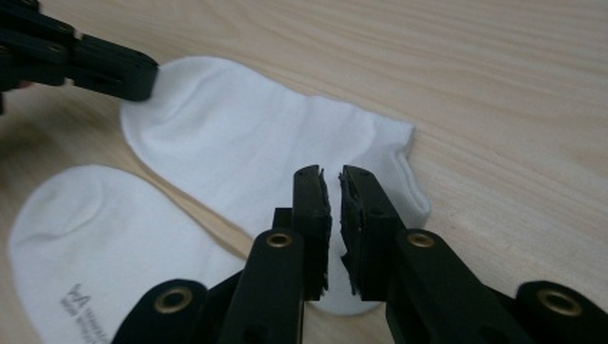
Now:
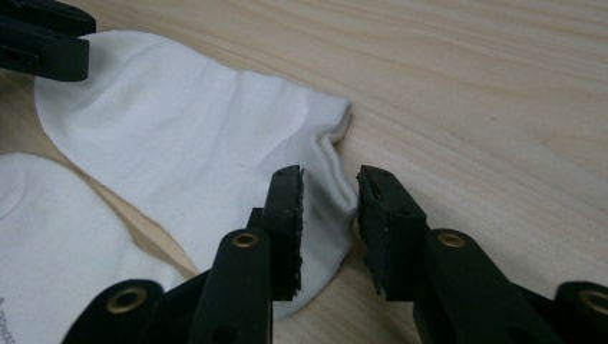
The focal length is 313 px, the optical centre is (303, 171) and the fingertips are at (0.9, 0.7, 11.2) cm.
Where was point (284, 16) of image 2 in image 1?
[336, 49]
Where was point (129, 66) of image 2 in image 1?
[203, 87]
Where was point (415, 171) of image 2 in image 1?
[468, 184]
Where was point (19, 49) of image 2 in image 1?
[105, 75]
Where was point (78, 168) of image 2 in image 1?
[158, 177]
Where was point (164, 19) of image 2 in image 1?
[227, 50]
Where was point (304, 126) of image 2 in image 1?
[374, 145]
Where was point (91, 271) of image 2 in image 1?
[174, 271]
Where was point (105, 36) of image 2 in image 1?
[177, 63]
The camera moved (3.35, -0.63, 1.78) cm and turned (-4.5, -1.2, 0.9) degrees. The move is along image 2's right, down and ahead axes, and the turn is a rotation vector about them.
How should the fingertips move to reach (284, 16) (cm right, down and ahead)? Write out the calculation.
Match in image 1: (336, 49)
Lens distortion: small
With the camera's turn undone = (336, 49) rotated by (4.5, 1.2, -0.9) degrees = (342, 19)
Shift in x = 342 - 284 = 58 px
Pixels from centre = 342 - 303 = 39 px
Depth = (focal length * move right - pixels from centre * move ahead) / shift = (313 * 3.35 - 39 * 1.78) / 58 = (1048.55 - 69.42) / 58 = 979.13 / 58 = 16.9 cm
Right of the camera = (x - centre x) * depth / focal length = (284 - 303) * 16.9 / 313 = -1.0 cm
Down from the camera = (y - centre y) * depth / focal length = (16 - 171) * 16.9 / 313 = -8.4 cm
Offset = (right, down, depth) - fingertips = (-1.0, -8.4, 16.9) - (0.9, 0.7, 11.2) = (-1.9, -9.1, 5.7) cm
Is that point where the fingertips would close? no
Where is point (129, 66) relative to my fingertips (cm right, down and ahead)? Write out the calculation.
Match in image 1: (203, 87)
Lens distortion: small
With the camera's turn undone = (203, 87) rotated by (4.5, 1.2, -0.9) degrees = (206, 62)
Shift in x = 206 - 129 = 77 px
Pixels from centre = 206 - 303 = -97 px
Depth = (focal length * move right - pixels from centre * move ahead) / shift = (313 * 3.35 - (-97) * 1.78) / 77 = (1048.55 - (-172.66)) / 77 = 1221.21 / 77 = 15.9 cm
Right of the camera ~ -9.0 cm
Down from the camera ~ -5.4 cm
Offset = (right, down, depth) - fingertips = (-9.0, -5.4, 15.9) - (0.9, 0.7, 11.2) = (-9.9, -6.1, 4.7) cm
Is that point where the fingertips would close? no
